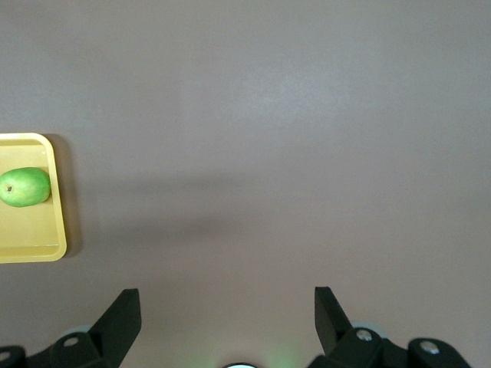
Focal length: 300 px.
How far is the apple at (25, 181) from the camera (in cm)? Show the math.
Real size ~ 7.5 cm
Endpoints: (25, 167), (25, 206)
Size in pixels = 206 - 167 = 39 px
Distance = focal length * real size / size in pixels = 300 * 7.5 / 39 = 57.7 cm
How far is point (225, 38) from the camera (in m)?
0.565
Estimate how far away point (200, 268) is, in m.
0.650
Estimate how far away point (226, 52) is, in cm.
57.0
